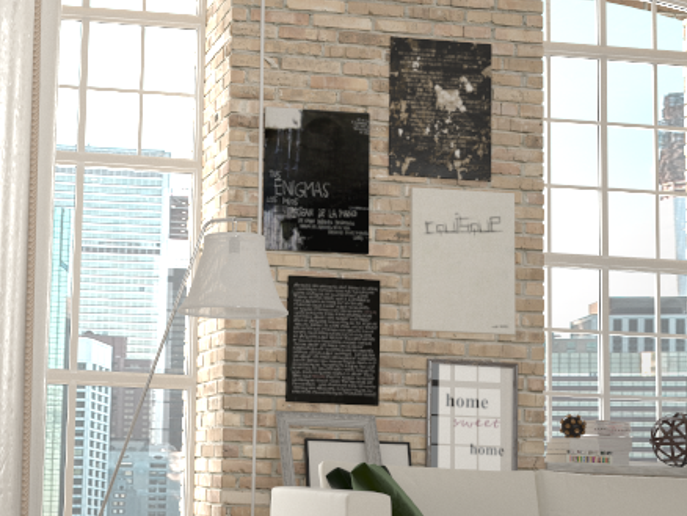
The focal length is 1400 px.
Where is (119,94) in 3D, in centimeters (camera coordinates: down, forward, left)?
(-96, 819, 130)

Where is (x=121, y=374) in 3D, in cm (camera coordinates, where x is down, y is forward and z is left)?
(66, 794, 125)

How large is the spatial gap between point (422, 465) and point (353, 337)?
0.77 metres

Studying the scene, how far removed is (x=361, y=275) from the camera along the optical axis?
25.5ft

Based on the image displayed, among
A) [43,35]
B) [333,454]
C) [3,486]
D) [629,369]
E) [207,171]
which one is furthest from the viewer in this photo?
[629,369]

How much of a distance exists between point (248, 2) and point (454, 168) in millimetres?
1453

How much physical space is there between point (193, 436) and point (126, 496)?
0.52m

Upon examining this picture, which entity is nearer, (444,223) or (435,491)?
(435,491)

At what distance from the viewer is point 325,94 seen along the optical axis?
784 cm

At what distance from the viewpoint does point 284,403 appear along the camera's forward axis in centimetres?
752

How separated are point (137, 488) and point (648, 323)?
3300 mm

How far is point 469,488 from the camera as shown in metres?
6.38

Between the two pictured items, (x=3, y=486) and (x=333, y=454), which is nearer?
(x=3, y=486)

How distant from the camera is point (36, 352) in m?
2.48

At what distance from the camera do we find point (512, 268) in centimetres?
800

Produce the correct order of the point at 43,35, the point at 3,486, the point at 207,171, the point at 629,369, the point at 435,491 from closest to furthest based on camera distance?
the point at 3,486 < the point at 43,35 < the point at 435,491 < the point at 207,171 < the point at 629,369

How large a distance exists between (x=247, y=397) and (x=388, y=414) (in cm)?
78

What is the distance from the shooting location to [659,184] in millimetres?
9188

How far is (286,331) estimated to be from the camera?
7.59m

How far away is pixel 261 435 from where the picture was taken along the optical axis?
7.46 m

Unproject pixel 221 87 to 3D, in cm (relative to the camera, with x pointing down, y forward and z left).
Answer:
(-95, 785, 67)

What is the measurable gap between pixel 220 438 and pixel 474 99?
237 centimetres

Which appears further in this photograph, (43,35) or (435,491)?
(435,491)
